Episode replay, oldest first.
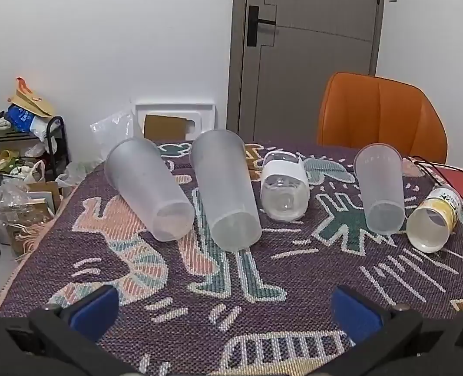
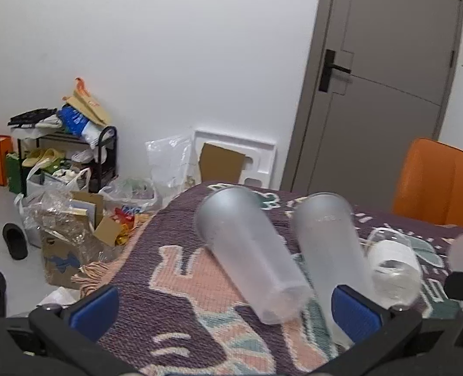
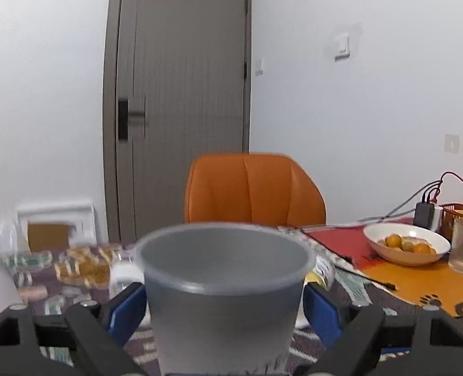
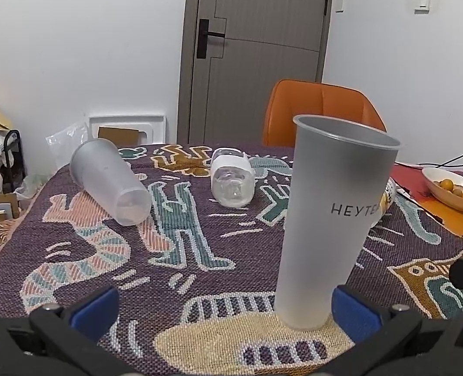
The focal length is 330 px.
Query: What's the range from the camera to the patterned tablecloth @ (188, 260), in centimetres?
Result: 35.3cm
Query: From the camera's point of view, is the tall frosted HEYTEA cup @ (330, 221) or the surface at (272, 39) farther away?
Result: the surface at (272, 39)
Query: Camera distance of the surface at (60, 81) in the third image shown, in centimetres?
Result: 149.7cm
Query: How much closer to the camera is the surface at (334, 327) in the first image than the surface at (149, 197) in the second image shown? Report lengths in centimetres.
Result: 140.3cm
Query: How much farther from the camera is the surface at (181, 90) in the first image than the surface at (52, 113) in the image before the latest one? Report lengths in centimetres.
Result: 23.9cm
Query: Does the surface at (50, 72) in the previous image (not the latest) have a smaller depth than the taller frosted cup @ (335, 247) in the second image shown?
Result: no
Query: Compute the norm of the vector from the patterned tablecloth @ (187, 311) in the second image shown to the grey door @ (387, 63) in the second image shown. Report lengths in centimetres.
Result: 172.6cm
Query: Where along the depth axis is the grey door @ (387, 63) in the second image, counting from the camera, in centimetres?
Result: 152.5cm
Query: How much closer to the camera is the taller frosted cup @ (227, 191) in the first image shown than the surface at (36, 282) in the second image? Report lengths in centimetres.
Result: 83.3cm
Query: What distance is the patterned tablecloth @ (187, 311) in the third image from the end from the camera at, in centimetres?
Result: 28.8cm
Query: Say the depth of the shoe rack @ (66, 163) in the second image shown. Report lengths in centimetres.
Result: 164.0cm
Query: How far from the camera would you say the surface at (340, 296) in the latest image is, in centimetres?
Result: 12.4cm
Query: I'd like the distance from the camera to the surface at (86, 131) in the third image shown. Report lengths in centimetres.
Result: 160.9cm
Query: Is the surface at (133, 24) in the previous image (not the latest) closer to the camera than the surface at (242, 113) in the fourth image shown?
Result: yes
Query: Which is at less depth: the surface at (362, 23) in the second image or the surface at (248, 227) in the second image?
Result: the surface at (248, 227) in the second image
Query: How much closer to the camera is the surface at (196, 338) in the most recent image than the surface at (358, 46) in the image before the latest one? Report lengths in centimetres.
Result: 84.1cm
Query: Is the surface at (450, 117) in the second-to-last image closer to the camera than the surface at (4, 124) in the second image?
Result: yes
